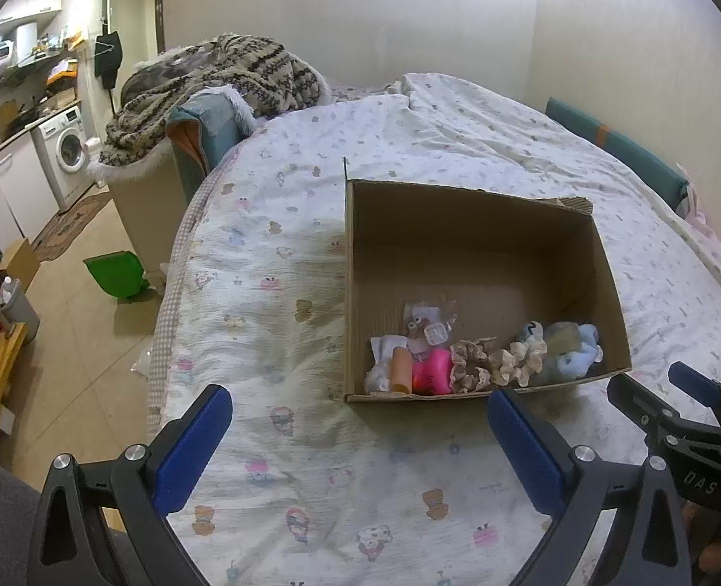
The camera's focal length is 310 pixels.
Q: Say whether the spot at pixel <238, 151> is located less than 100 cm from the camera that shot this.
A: yep
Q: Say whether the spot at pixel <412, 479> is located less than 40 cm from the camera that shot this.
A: yep
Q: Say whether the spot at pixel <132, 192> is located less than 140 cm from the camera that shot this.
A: yep
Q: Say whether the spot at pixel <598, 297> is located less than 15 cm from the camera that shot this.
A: nope
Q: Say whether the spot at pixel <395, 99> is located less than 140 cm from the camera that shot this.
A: yep
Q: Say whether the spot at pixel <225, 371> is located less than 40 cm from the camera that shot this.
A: yep
